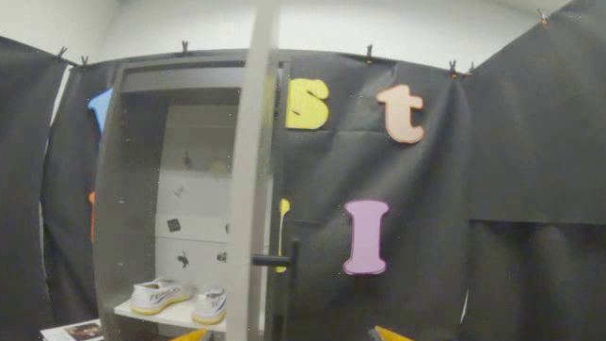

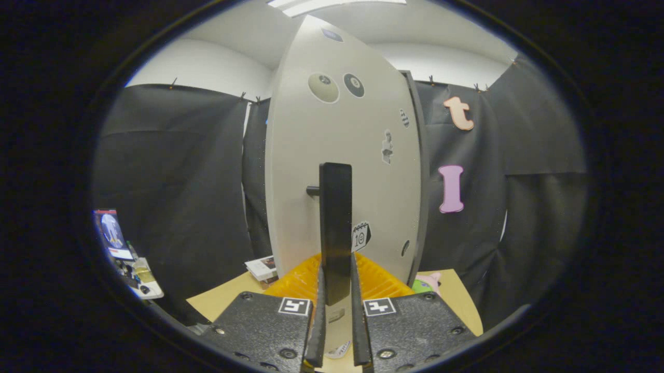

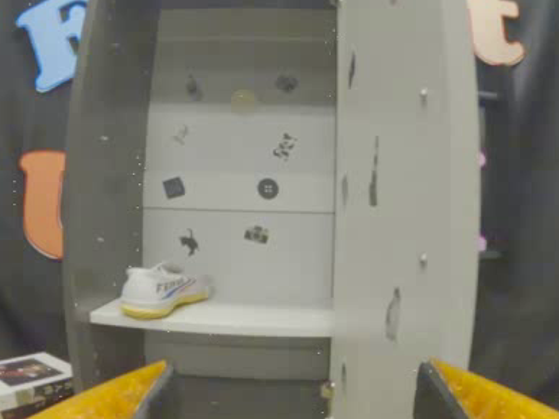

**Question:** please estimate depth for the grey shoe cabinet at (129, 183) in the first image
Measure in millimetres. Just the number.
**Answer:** 671

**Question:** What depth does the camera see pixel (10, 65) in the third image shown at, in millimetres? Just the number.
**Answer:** 1000

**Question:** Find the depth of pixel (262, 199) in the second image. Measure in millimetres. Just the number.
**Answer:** 1028

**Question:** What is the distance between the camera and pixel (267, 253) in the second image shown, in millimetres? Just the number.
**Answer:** 1054

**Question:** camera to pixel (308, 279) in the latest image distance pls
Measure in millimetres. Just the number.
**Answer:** 783

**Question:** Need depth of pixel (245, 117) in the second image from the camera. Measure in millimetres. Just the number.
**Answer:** 1014

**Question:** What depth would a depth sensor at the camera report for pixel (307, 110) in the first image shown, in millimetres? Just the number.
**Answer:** 1144

